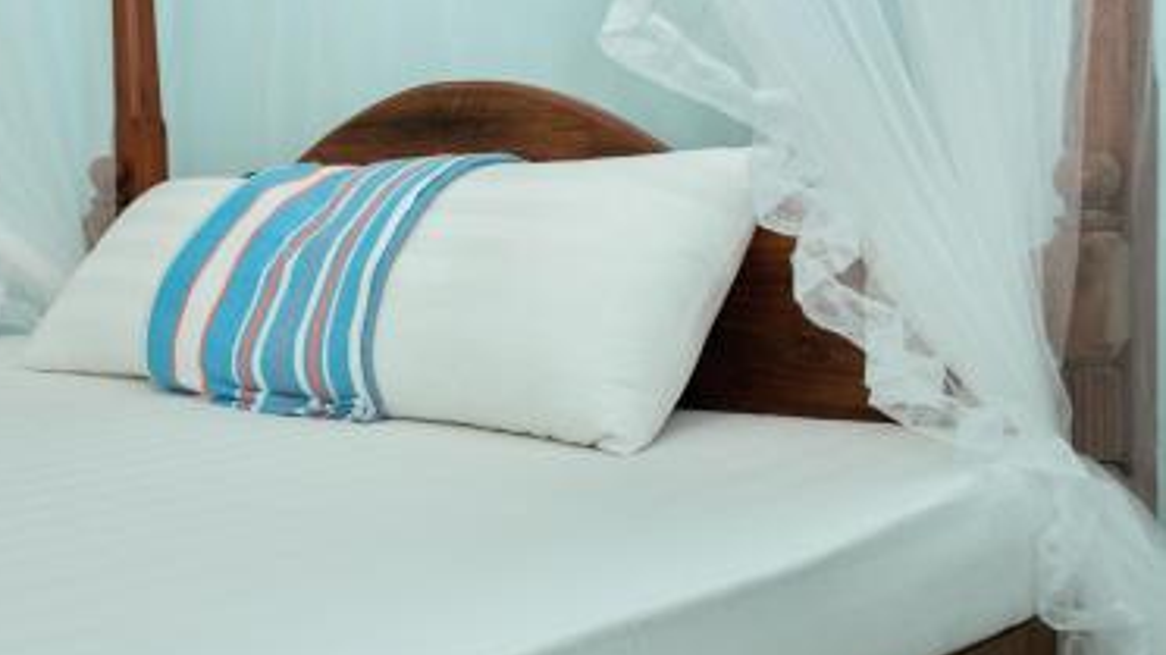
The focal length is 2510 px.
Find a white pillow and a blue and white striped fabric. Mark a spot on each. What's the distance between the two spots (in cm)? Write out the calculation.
White pillow: at (490, 296), depth ≈ 290.5 cm
Blue and white striped fabric: at (293, 286), depth ≈ 306.2 cm
Gap in the image plane ≈ 23.5 cm
Depth gap = 306.2 - 290.5 = 15.7 cm
Distance = √(gap in the image plane² + depth gap²) = √(23.5² + 15.7²) = 28.3 cm
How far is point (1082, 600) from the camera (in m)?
2.584
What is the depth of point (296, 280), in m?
3.067
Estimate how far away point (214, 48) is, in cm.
384.4
